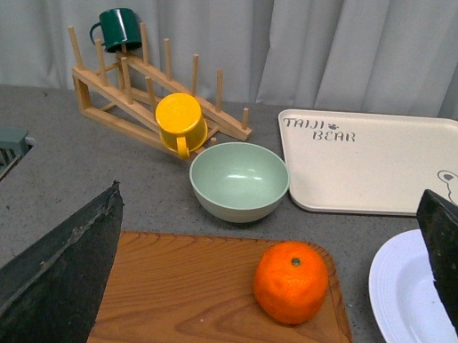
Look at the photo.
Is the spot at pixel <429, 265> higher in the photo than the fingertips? no
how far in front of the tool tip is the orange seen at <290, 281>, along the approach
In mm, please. 137 millimetres
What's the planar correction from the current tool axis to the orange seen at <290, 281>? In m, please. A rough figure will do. right by 0.04 metres, down by 0.21 metres
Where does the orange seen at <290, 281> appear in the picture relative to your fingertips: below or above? below
